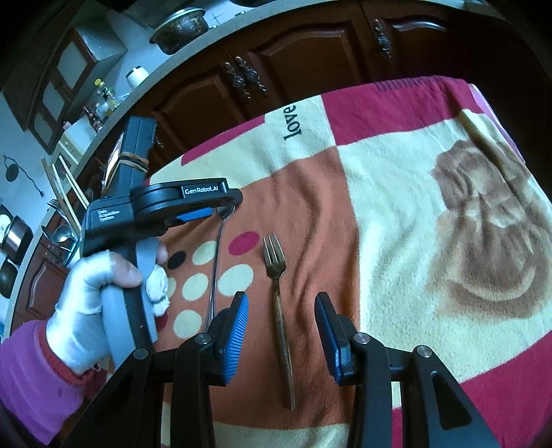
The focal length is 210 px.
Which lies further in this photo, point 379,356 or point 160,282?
point 160,282

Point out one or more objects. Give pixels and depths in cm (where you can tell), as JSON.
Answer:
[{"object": "pot", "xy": [179, 27]}, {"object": "brass fork", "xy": [278, 309], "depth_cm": 15.9}]

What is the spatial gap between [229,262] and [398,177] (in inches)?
7.38

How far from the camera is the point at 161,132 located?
62.7 centimetres

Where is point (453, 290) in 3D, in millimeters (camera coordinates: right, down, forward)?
(119, 31, 106)

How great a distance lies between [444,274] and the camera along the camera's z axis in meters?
0.115

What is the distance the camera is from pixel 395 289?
0.128 metres

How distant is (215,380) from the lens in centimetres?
6.5

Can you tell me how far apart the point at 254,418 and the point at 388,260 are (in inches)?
6.00

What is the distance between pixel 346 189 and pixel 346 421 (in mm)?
195

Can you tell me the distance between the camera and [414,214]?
150 millimetres

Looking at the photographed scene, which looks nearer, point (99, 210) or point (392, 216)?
point (99, 210)

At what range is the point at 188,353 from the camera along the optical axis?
69 mm

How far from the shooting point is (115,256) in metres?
0.115

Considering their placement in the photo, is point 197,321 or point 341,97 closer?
point 197,321

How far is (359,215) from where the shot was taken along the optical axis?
0.574 feet

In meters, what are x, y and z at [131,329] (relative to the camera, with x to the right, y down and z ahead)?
(-0.108, 0.063, 0.122)

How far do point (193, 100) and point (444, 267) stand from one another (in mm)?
750
